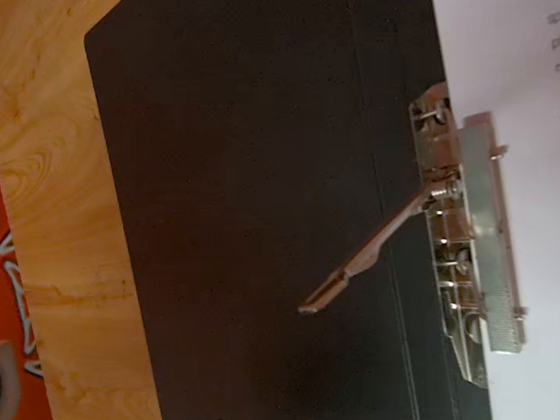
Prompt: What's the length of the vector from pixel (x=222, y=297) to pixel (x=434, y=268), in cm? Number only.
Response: 14.4

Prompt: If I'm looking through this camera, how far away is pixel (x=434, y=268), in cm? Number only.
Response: 19.0

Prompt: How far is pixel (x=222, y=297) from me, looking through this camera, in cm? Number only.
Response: 30.1

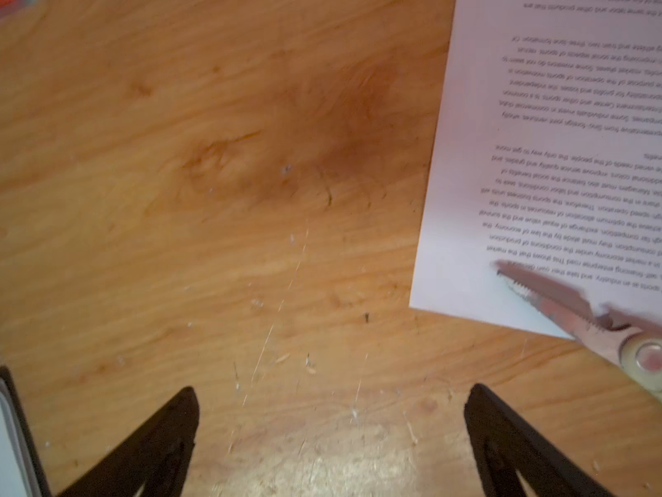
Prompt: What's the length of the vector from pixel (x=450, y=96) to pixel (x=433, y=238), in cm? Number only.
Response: 8.5

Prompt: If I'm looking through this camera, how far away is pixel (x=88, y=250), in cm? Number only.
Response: 20.6

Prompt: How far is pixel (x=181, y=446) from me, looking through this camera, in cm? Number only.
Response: 8.6

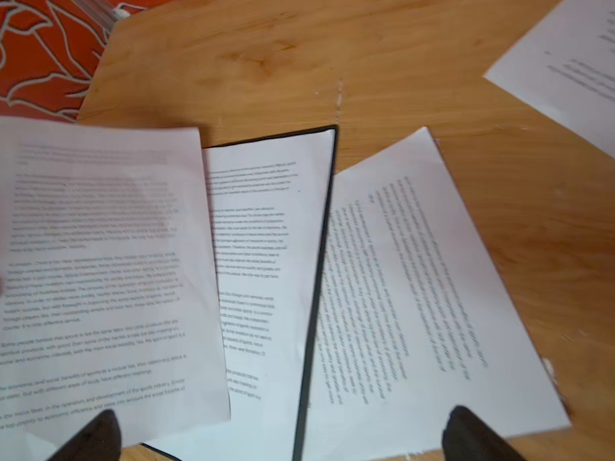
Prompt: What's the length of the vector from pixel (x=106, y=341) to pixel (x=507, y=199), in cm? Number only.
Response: 34.2

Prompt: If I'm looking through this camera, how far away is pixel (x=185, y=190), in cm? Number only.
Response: 37.2

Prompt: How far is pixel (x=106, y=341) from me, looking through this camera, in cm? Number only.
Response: 28.9

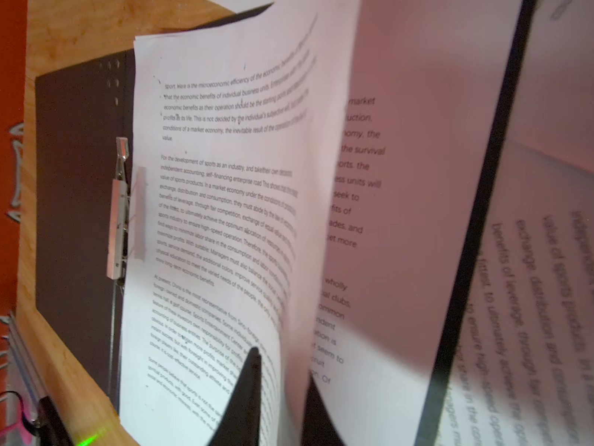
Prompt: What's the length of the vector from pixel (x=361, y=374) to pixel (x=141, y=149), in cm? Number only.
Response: 20.7

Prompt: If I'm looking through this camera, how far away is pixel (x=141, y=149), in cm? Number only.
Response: 18.8

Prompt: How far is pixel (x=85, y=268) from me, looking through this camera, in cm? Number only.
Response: 25.3

